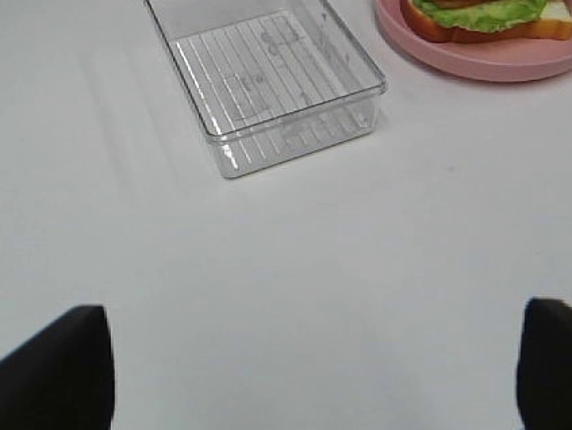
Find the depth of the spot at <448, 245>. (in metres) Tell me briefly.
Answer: Approximately 0.432 m.
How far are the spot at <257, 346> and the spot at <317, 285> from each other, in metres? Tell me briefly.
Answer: About 0.053 m, straight-line.
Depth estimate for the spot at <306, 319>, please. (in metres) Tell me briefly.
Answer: Depth: 0.404 m.
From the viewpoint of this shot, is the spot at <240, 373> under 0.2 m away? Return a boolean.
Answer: false
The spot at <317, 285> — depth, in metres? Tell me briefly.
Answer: Around 0.418 m.
